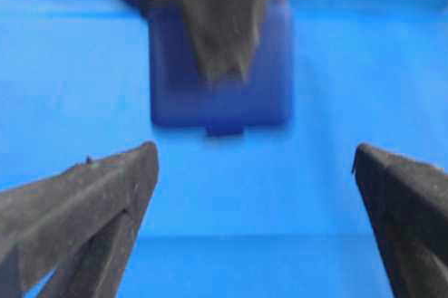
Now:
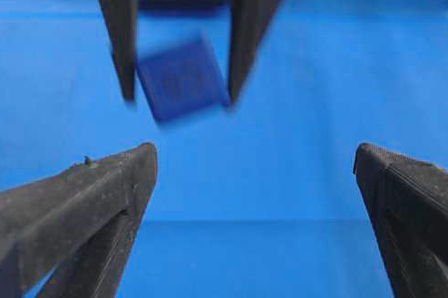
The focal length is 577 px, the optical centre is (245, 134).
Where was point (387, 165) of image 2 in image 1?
on the gripper
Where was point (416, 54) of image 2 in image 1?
[421, 54]
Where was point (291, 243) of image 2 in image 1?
[290, 258]
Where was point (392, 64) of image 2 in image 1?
[395, 65]
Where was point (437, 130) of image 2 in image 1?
[443, 136]
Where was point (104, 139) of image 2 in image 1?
[96, 147]
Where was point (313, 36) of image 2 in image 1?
[313, 35]
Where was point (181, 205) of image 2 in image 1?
[176, 218]
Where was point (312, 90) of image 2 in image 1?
[312, 93]
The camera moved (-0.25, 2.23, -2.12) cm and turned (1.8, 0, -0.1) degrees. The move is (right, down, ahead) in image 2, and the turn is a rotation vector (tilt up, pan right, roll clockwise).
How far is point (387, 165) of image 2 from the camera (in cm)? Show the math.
Same point in image 1: it moves with the camera, so can't triangulate
Depth by eye ≈ 13.5 cm
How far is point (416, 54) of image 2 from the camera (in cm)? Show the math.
Same point in image 1: (421, 54)
Lens distortion: small
Corrected for the turn = (421, 54) rotated by (-1.8, 0, 0.1) degrees = (420, 73)
Shift in y = 73 - 54 = 19 px
Pixels from centre = 73 - 134 = -61 px
Depth = (focal length * move down - pixels from centre * move ahead) / shift = (577 * 2.23 - (-61) * (-2.12)) / 19 = (1286.71 - 129.32) / 19 = 1157.39 / 19 = 60.9 cm
